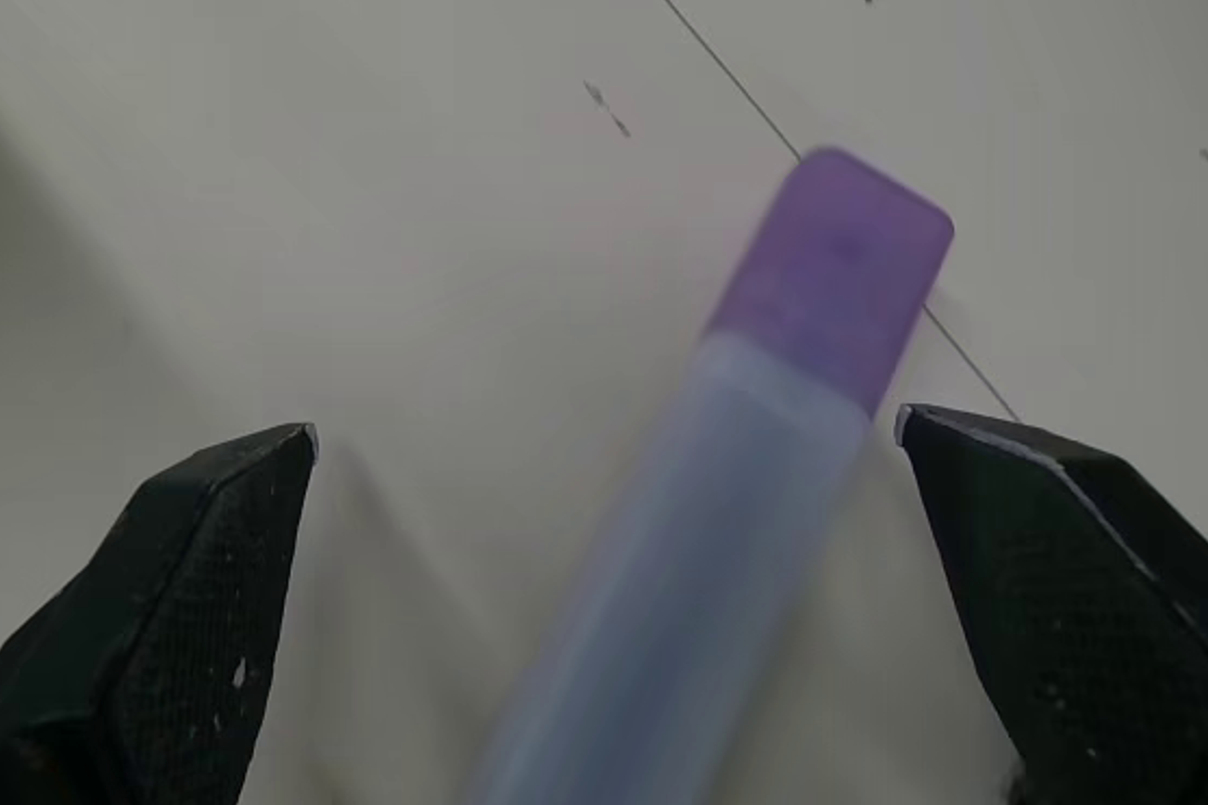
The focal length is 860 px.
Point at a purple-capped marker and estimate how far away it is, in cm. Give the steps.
Position in the image: (714, 489)
Opposite edges: (619, 502), (796, 594)
Span in pixels = sqrt((796 - 619)^2 + (594 - 502)^2) = 199 px
Physical span: about 2.4 cm
Distance from the camera = focal length * physical span / span in pixels = 860 * 2.4 / 199 = 10.4 cm
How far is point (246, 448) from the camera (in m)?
0.088
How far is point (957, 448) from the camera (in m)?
0.088
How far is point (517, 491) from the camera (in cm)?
11.2
